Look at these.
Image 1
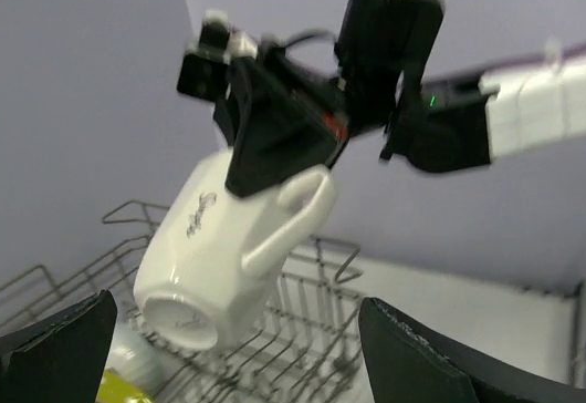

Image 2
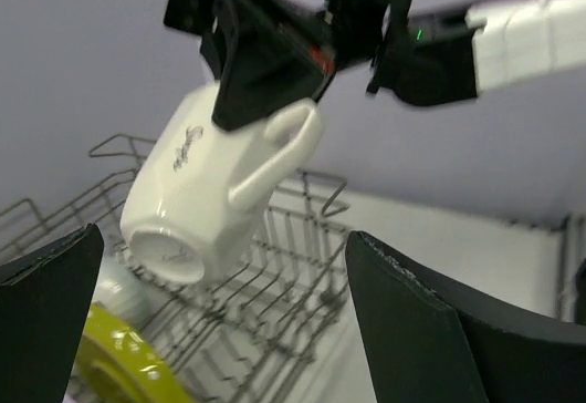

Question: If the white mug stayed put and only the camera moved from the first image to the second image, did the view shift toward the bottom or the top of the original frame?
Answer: The bottom.

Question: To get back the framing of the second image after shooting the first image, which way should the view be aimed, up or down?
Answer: Down.

